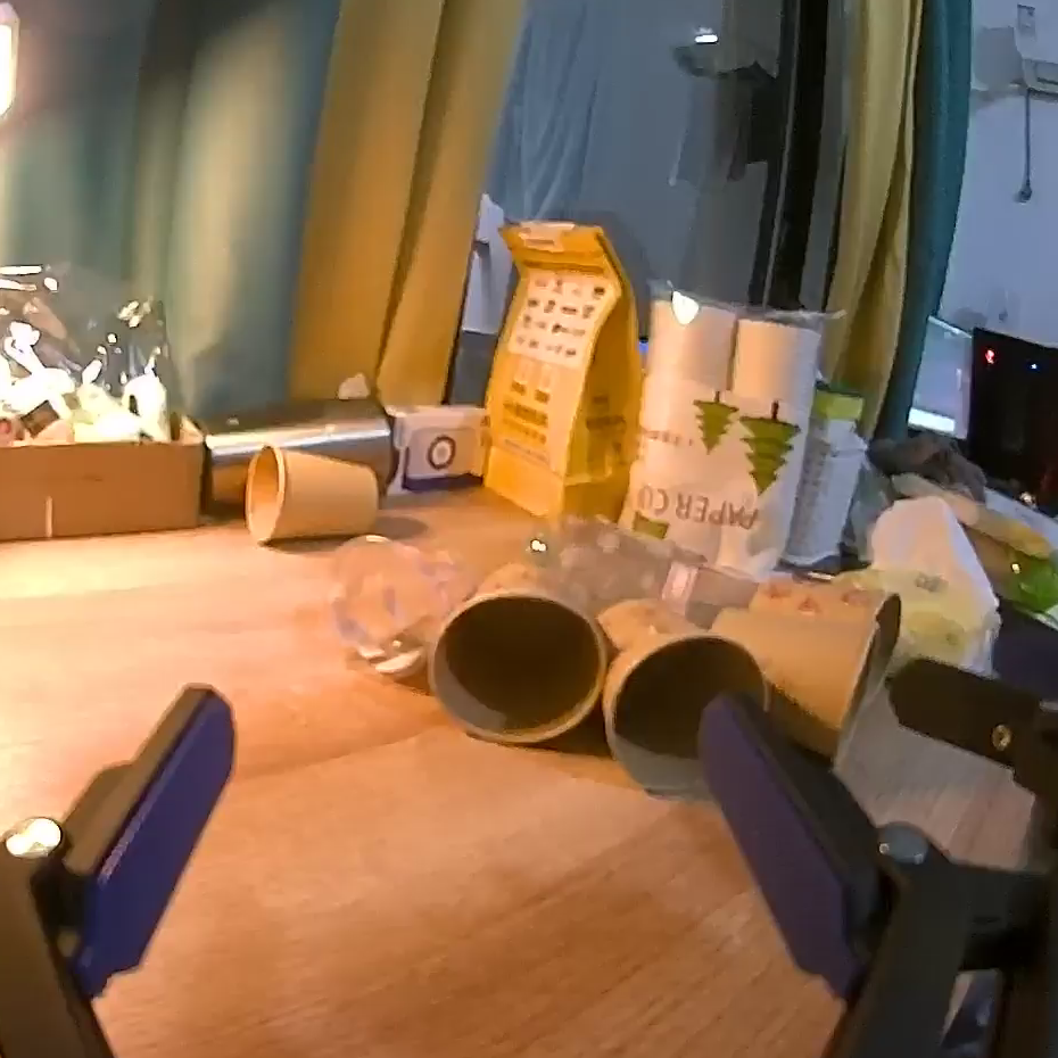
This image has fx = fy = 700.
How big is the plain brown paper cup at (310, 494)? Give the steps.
Physical size ~ 9.8 cm
Edges: (246, 494), (378, 494)
Size in pixels = 378 - 246 = 132 px
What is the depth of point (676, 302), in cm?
54.1
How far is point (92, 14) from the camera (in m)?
0.383
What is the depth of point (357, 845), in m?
0.226
